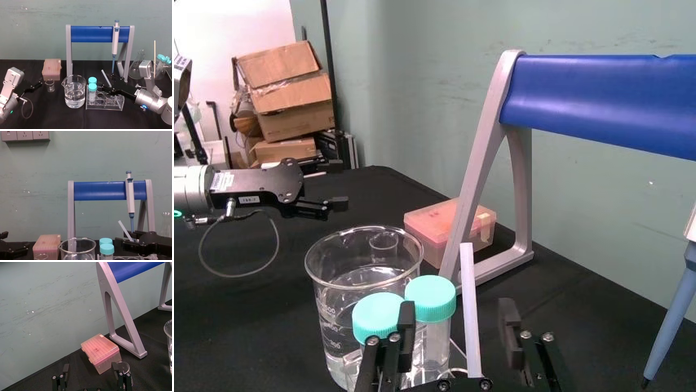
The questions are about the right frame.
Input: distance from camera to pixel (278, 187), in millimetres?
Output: 372 millimetres
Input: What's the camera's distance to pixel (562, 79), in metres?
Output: 0.280 metres
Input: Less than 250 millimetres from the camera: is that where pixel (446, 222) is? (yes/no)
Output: no
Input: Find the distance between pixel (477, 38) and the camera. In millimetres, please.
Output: 870 millimetres
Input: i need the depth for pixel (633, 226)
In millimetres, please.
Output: 640 millimetres
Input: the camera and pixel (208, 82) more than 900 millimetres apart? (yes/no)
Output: yes
